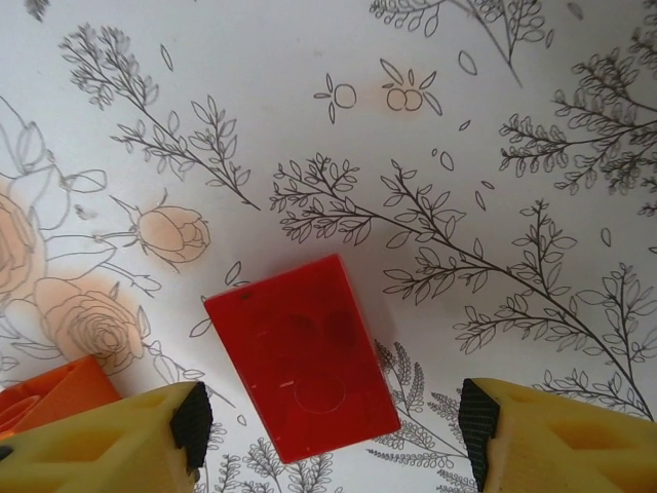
Is the orange lego at (x=76, y=387) located at the right of the gripper, in this picture? -> Nope
how much do i slide the jaws over and up or down so they're lined up on the red lego at (x=293, y=333)
(in centimeters) -> Left 1.0 centimeters and up 1.5 centimeters
Distance from the jaw tips to the orange lego at (x=76, y=387) along the approach axis? (in centimeters) -> 1.3 centimeters
